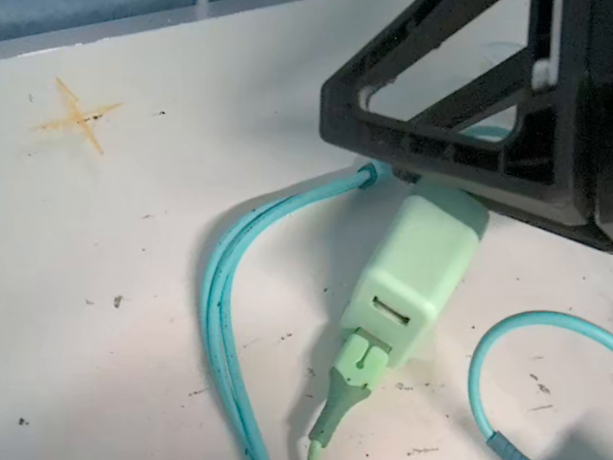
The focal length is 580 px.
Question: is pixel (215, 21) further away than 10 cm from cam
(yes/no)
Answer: yes

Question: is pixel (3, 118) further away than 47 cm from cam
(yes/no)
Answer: no

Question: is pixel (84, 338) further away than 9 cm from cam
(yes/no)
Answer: yes

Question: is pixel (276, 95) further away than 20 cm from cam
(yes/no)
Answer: yes

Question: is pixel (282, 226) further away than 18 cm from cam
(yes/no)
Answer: yes

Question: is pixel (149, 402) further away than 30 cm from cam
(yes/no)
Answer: no

